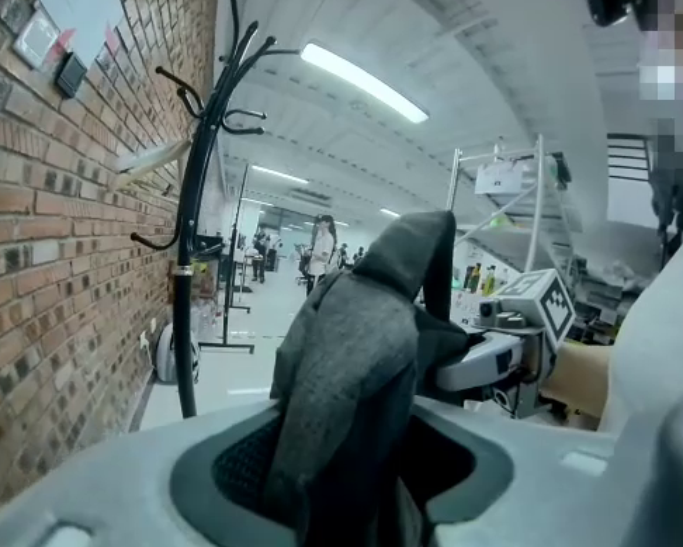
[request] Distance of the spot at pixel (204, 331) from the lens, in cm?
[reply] From the look of it, the spot at pixel (204, 331) is 183 cm from the camera.
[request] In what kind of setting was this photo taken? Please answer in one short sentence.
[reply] The photo was taken in a large indoor workspace with a brick-patterned wall and bright ceiling lights.
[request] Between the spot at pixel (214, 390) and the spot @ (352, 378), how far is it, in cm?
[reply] The spot @ (352, 378) and the spot at pixel (214, 390) sit about 170 cm from each other.
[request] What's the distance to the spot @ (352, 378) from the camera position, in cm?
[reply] The spot @ (352, 378) has a depth from the camera of 8 cm.
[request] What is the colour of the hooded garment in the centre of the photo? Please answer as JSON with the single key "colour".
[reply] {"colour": "dark grey"}
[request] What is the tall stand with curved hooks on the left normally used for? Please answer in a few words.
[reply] Hanging coats and hats
